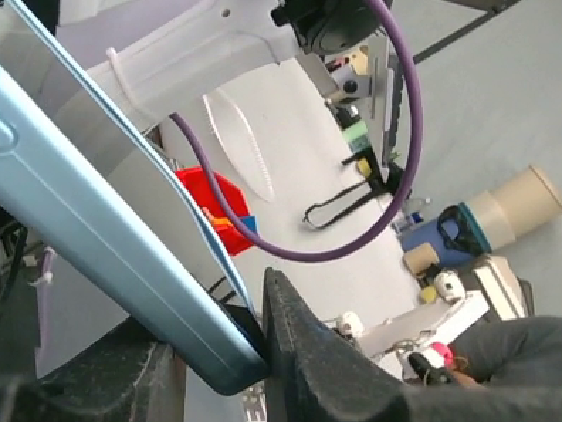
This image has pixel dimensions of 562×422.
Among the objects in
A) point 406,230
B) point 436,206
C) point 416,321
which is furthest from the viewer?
point 436,206

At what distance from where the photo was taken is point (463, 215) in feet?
7.495

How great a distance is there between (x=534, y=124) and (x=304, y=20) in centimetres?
250.3

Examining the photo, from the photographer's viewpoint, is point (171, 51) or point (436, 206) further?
point (436, 206)

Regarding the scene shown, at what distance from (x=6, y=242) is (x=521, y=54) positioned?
2.754m

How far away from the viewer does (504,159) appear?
2.600m

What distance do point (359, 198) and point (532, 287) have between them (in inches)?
31.45

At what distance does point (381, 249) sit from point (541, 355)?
1.263 m

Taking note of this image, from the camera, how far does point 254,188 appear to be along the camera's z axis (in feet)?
4.030

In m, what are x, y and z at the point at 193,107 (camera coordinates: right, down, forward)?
(-0.189, -0.224, 1.191)

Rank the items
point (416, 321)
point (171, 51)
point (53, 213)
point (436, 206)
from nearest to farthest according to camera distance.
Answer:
point (53, 213) → point (171, 51) → point (416, 321) → point (436, 206)

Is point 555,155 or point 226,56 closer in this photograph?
point 226,56

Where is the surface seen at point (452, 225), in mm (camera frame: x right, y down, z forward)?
(690, 57, 2321)

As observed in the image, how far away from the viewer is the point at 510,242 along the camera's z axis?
7.566 feet

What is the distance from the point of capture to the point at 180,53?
0.404m

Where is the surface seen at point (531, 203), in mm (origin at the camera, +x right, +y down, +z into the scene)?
(960, -28, 2219)

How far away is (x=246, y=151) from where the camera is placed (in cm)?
131.2

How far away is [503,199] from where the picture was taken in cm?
225.2

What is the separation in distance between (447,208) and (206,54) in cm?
213.0

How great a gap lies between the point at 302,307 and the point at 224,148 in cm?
107.6

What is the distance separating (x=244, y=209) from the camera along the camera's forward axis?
100.1cm

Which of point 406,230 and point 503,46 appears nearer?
point 406,230

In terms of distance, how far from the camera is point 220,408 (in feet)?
2.433
